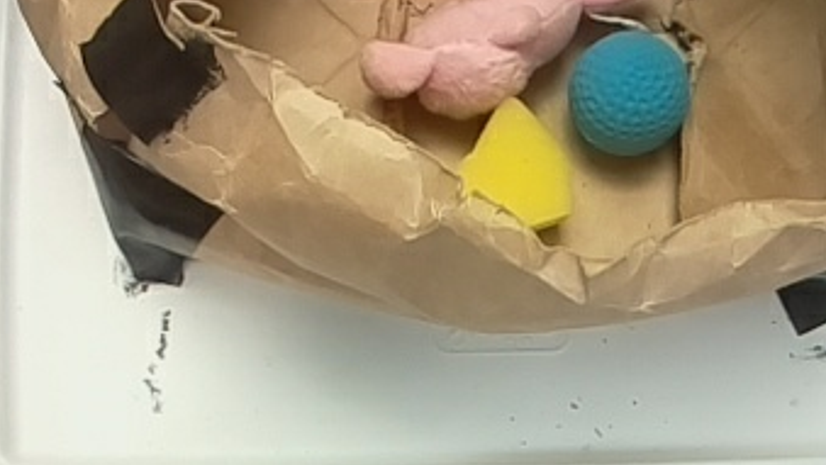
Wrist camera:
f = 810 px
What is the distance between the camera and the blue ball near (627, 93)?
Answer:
Approx. 25.5 centimetres
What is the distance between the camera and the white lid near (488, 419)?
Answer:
Approx. 28.3 centimetres
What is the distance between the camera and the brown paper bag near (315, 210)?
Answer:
Approx. 17.3 centimetres
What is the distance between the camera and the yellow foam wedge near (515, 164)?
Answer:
Approx. 26.2 centimetres
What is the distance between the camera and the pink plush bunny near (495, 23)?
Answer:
Approx. 25.4 centimetres
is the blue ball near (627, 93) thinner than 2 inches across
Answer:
Yes
